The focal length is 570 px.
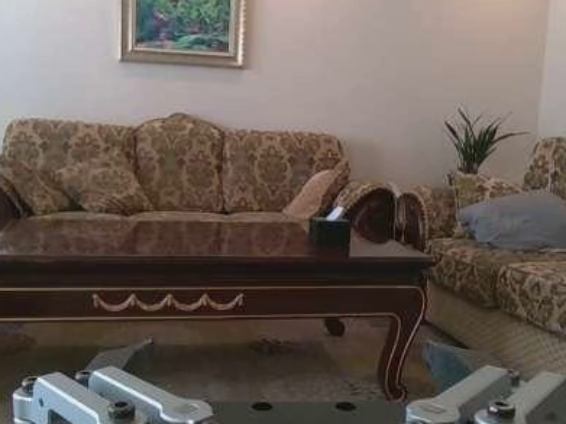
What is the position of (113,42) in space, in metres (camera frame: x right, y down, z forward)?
(-1.091, -1.089, 3.620)

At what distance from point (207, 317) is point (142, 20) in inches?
99.14

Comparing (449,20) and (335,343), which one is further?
(449,20)

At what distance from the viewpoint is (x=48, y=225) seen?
2224 mm

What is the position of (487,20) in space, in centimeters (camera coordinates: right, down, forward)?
(146.2, -137.3, 413.6)

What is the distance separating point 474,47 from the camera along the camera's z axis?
4136mm

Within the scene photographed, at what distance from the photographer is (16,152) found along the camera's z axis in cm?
326.0

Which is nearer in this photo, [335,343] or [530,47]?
[335,343]

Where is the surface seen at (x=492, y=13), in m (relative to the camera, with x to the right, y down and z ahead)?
(1.505, -1.426, 4.139)

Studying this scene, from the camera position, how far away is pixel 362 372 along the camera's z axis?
7.223 ft

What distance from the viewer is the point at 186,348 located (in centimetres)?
238.3

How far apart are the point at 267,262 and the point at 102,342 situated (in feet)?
3.33

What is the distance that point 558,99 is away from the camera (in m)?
4.10

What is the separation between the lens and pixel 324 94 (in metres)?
3.95

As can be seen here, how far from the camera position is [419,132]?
4115mm

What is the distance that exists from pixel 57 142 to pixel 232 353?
180.3cm

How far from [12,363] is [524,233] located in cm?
211.8

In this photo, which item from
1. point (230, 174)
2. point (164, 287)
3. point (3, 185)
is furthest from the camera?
point (230, 174)

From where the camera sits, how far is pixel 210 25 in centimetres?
372.6

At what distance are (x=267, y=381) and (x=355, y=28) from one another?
271.1 cm

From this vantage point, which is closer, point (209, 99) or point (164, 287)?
point (164, 287)

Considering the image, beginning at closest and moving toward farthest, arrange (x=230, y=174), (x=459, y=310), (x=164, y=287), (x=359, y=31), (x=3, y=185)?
(x=164, y=287) → (x=459, y=310) → (x=3, y=185) → (x=230, y=174) → (x=359, y=31)

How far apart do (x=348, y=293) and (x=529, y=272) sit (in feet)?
2.16
